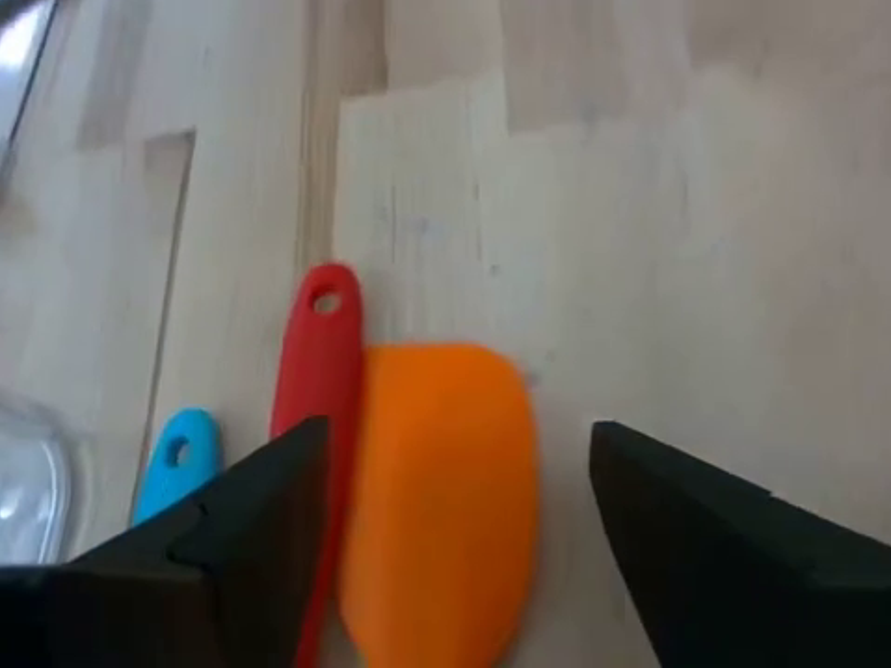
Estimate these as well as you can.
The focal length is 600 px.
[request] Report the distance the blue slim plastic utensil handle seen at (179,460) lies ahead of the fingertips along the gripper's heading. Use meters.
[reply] 0.022 meters or so.
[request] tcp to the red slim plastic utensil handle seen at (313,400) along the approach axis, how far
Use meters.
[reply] Roughly 0.017 meters.
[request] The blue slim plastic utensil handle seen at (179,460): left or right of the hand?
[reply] I'd say left.
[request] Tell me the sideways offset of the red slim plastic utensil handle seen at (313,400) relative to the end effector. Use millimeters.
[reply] Close to 30 millimeters left.
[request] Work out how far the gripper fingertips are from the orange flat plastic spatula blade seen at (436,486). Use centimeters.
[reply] About 1.1 centimeters.
